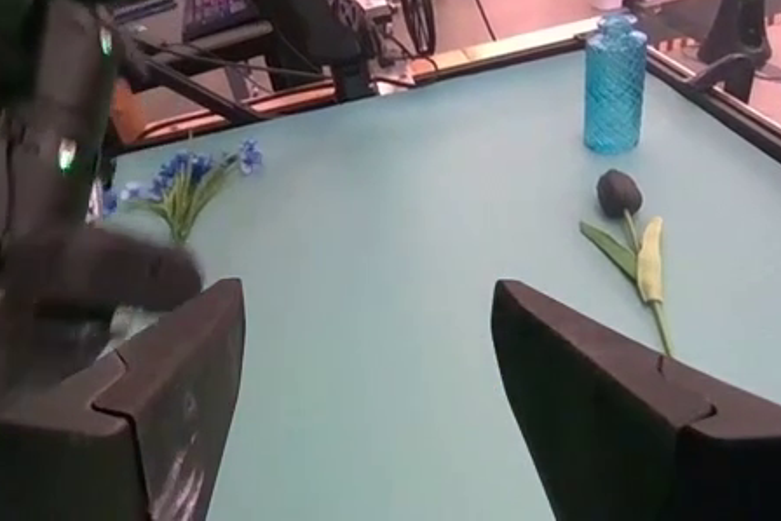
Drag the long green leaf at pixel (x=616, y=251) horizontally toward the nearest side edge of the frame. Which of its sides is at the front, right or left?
Right

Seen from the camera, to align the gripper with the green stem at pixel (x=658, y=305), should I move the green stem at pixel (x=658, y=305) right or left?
Left

